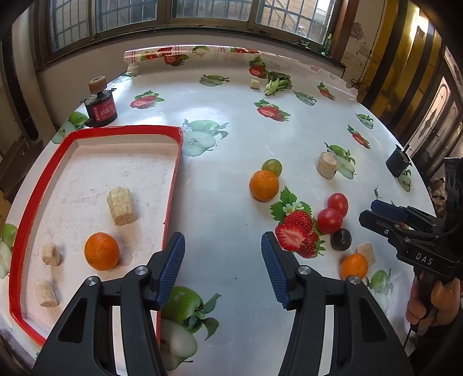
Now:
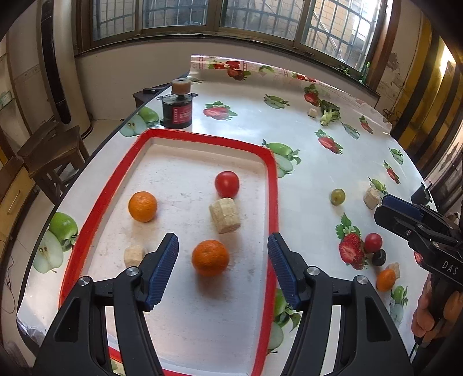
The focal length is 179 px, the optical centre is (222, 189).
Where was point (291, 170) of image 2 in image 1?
[213, 146]
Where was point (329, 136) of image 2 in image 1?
[274, 104]
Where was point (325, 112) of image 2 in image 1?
[271, 81]
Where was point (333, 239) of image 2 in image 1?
[266, 221]
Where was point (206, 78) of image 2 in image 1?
[144, 70]
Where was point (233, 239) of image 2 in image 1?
[132, 230]
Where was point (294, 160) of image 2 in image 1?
[219, 135]
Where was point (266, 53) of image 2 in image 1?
[219, 37]
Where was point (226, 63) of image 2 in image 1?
[157, 51]
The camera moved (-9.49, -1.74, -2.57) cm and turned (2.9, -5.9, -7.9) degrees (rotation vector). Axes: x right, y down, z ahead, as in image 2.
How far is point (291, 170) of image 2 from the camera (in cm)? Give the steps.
Match in image 1: (213, 146)
Lens distortion: too large to triangulate
Estimated depth ≈ 28.1 cm
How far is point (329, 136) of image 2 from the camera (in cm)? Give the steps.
Match in image 1: (274, 104)
Lens distortion: too large to triangulate
Estimated depth ≈ 38.3 cm
